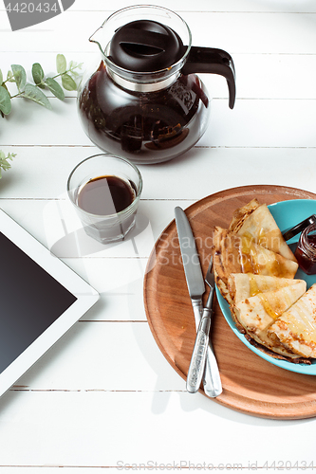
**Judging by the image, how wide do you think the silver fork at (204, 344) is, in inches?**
0.7 in

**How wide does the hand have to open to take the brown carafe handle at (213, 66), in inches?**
1.1 in

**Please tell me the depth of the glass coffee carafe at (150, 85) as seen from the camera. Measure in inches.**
26.6 in

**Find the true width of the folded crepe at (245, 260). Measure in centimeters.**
8.8 cm

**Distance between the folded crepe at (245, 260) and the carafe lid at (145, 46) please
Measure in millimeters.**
243 mm

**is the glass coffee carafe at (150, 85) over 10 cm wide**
Yes

